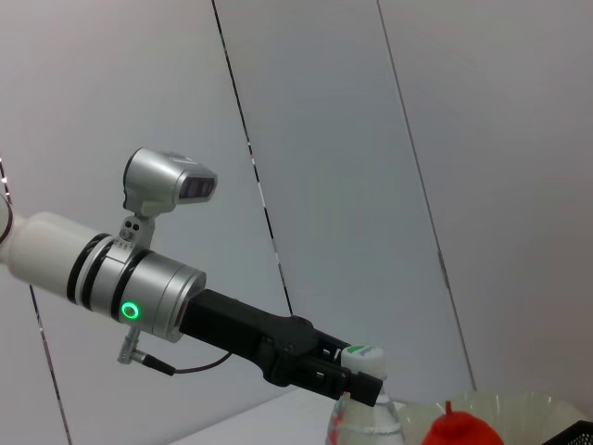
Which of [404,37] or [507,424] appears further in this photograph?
[404,37]

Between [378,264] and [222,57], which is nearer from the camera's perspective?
[378,264]

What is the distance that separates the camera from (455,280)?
2.246 ft

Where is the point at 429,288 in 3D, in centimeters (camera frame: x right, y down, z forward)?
(16.4, 8.4, 72.6)

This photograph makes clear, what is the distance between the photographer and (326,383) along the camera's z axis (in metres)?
0.42

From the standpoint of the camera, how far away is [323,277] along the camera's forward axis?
928 mm

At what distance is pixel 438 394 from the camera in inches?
29.77

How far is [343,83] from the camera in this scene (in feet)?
2.57

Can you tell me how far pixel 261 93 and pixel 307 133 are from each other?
0.469 ft

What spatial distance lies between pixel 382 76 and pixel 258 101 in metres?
0.32

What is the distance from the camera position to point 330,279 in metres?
0.91

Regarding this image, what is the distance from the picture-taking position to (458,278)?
68.1cm

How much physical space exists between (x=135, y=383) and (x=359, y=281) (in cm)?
39.8

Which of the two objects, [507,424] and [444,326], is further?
[444,326]

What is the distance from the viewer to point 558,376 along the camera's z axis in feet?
1.95

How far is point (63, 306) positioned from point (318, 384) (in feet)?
1.93

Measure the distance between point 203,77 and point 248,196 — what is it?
22.6cm

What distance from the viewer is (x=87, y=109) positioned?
90.9 cm

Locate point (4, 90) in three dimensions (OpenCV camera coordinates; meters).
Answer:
(-0.451, -0.202, 0.857)

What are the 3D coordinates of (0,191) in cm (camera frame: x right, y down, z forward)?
(-44.9, -4.9, 84.3)

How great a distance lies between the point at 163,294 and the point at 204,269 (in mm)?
561

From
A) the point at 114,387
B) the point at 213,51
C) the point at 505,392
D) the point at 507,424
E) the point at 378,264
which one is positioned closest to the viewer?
the point at 507,424

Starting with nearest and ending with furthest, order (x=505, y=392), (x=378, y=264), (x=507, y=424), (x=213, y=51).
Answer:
(x=507, y=424), (x=505, y=392), (x=378, y=264), (x=213, y=51)
